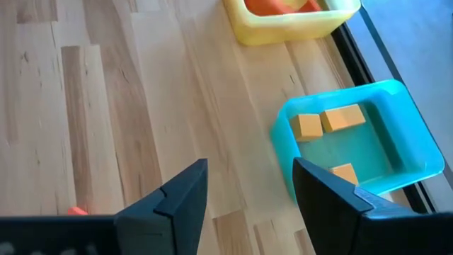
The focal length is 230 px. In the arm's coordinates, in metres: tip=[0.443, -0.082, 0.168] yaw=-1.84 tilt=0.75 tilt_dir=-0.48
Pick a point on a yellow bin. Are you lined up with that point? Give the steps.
Yellow bin: pixel (260, 30)
Where the gripper would land if it went straight down: (211, 198)
Offset right in the picture ≈ 0.053 m
Offset up in the picture ≈ 0.216 m
Picture right, in the arm's axes = (cos(yaw), sin(yaw)) = (cos(-1.84), sin(-1.84)) = (-0.266, -0.964)
Picture up, in the arm's axes = (-sin(yaw), cos(yaw)) = (0.964, -0.266)
Move = offset right × picture right + offset up × picture up = 0.053 × (-0.266, -0.964) + 0.216 × (0.964, -0.266) = (0.194, -0.109) m
New position = tip + move = (0.443, -0.082) + (0.194, -0.109) = (0.637, -0.191) m
Length of the move = √(0.194² + (-0.109)²) = 0.223 m
Lined up (within 0.02 m)? 0.223 ≥ 0.02, so no
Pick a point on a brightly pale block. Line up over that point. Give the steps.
Brightly pale block: pixel (342, 117)
Where the gripper would land if it went straight down: (211, 198)
Offset right in the picture ≈ 0.181 m
Offset up in the picture ≈ 0.112 m
Picture right, in the arm's axes = (cos(yaw), sin(yaw)) = (cos(-1.84), sin(-1.84)) = (-0.266, -0.964)
Picture up, in the arm's axes = (-sin(yaw), cos(yaw)) = (0.964, -0.266)
Move = offset right × picture right + offset up × picture up = 0.181 × (-0.266, -0.964) + 0.112 × (0.964, -0.266) = (0.060, -0.204) m
New position = tip + move = (0.443, -0.082) + (0.060, -0.204) = (0.503, -0.286) m
Length of the move = √(0.060² + (-0.204)²) = 0.213 m
Lined up before moving (within 0.02 m)? 0.213 ≥ 0.02, so no
